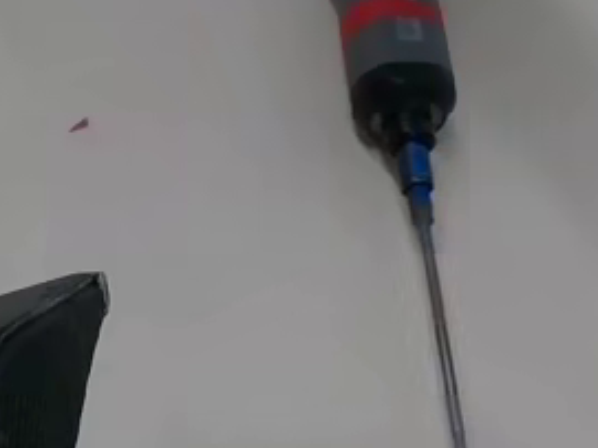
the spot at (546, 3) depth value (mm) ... 332
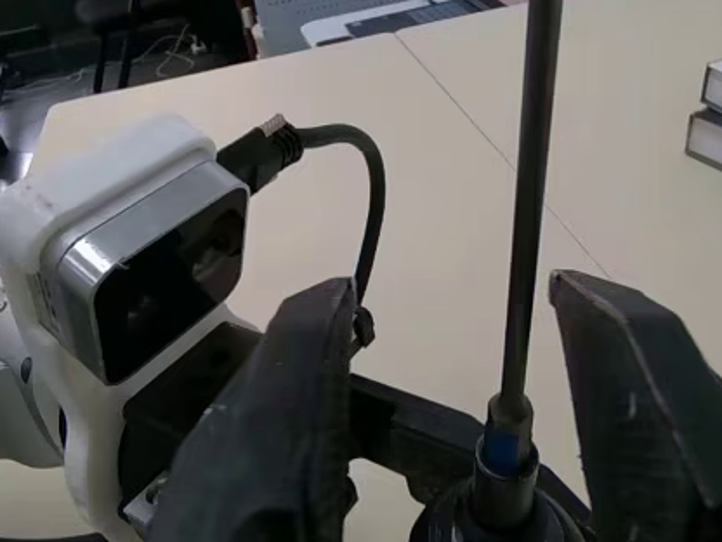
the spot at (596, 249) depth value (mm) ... 419
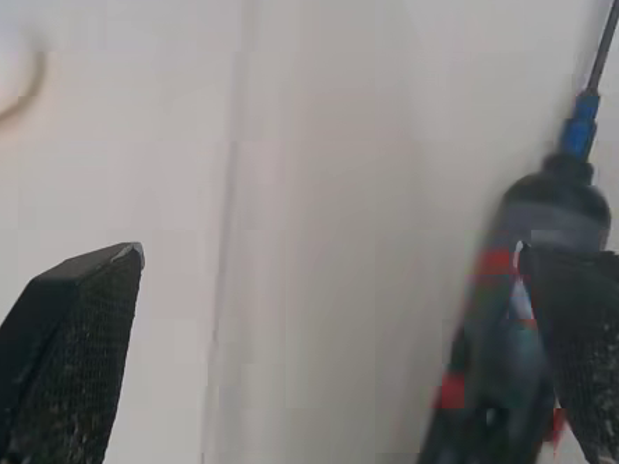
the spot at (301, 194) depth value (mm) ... 232
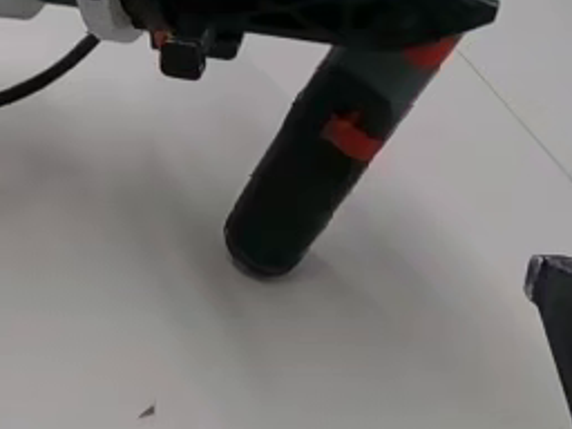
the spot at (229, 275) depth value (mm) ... 340
